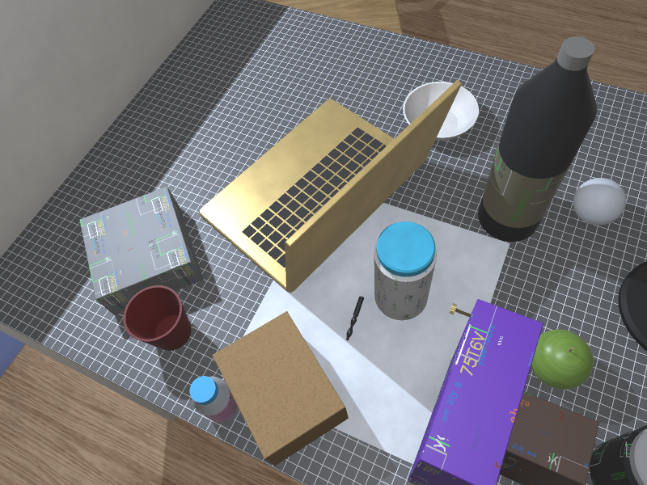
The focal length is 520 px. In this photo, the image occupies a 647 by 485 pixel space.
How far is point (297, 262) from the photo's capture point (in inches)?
25.14

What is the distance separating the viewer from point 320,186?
816 millimetres

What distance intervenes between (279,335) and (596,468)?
1.275 ft

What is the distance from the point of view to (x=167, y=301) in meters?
0.716

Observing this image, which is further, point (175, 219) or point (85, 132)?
point (85, 132)

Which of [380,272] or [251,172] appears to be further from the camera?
[251,172]

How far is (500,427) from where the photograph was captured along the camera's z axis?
1.445 ft

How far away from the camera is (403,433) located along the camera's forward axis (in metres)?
0.642

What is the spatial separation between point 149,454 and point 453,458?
4.525 ft

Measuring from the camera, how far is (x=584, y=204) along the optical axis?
0.721 metres

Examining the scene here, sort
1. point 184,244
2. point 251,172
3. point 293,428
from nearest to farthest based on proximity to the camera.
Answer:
point 293,428, point 184,244, point 251,172

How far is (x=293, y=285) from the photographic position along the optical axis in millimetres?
717

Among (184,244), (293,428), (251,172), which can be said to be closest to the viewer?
(293,428)

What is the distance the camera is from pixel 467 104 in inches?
33.81

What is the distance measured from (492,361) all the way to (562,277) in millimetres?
318

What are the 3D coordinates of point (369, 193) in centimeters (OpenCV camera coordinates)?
(6.0, -6.4, 68.2)

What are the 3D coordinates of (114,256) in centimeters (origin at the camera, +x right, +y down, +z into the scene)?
(-29.4, 2.0, 73.5)

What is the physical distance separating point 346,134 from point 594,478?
1.923ft

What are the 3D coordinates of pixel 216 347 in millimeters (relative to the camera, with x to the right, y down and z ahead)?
(-148, 144, 720)

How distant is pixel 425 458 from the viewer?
0.434 metres

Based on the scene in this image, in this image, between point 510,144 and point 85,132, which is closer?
point 510,144

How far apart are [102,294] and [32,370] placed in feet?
4.174

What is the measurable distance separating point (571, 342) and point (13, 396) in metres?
1.732
